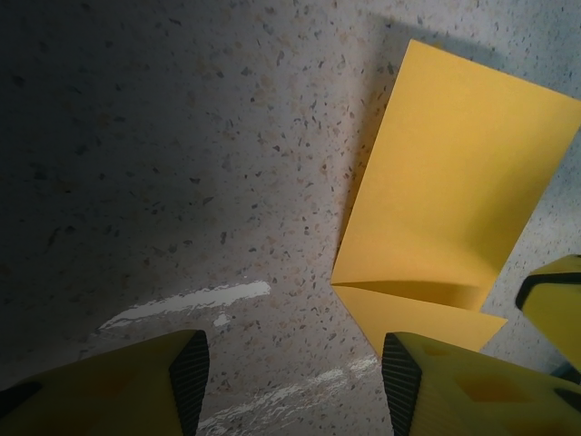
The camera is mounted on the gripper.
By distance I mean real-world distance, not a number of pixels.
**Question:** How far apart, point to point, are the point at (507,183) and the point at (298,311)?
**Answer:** 0.109 m.

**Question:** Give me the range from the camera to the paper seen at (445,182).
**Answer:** 0.151 m.

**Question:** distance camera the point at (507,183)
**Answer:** 0.157 m.

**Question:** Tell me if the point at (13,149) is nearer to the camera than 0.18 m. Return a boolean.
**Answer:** True

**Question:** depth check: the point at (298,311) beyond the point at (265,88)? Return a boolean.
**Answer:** True

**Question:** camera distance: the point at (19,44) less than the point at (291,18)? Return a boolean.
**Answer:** True

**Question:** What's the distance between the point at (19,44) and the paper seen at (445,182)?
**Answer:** 0.148 m.

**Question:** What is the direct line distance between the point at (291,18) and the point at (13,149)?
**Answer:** 0.088 m.

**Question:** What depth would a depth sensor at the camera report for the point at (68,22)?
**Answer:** 0.082 m.

